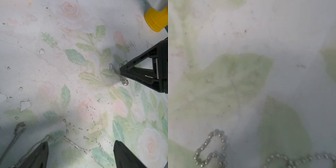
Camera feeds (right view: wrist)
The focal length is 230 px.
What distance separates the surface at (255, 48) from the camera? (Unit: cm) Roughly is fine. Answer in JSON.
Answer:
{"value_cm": 12}
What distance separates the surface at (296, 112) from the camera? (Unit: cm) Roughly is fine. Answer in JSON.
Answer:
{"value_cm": 12}
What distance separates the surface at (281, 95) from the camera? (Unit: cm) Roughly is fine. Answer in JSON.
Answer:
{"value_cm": 12}
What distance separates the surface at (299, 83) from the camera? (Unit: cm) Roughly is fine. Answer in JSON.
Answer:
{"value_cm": 12}
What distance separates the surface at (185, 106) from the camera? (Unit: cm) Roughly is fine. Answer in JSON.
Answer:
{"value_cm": 12}
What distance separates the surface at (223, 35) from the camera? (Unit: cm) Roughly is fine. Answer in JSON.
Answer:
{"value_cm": 12}
